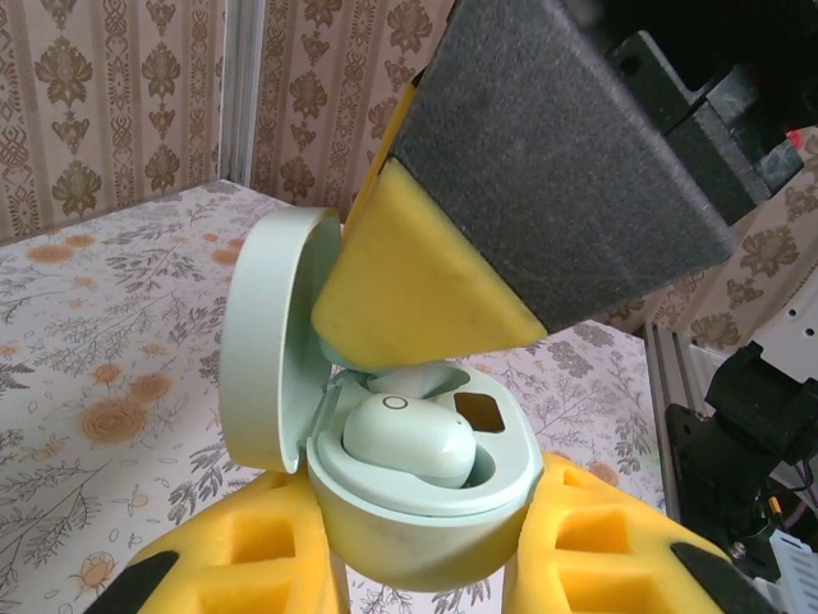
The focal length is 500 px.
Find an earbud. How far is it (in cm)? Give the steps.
Pixel: (393, 431)
Endpoints: (348, 416), (474, 456)
Size in the image = sqrt((474 - 348)^2 + (456 - 416)^2) = 132 px
Physical size ≈ 2.2 cm
Depth = focal length * physical size / size in the image = 500 * 2.2 / 132 = 8.3 cm
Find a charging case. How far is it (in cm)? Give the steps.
Pixel: (413, 534)
Endpoints: (232, 284), (505, 561)
Size in the image = sqrt((505 - 232)^2 + (561 - 284)^2) = 389 px
Physical size ≈ 6.3 cm
Depth = focal length * physical size / size in the image = 500 * 6.3 / 389 = 8.1 cm
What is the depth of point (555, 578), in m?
0.06
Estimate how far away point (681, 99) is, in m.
0.08
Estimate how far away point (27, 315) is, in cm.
44.2
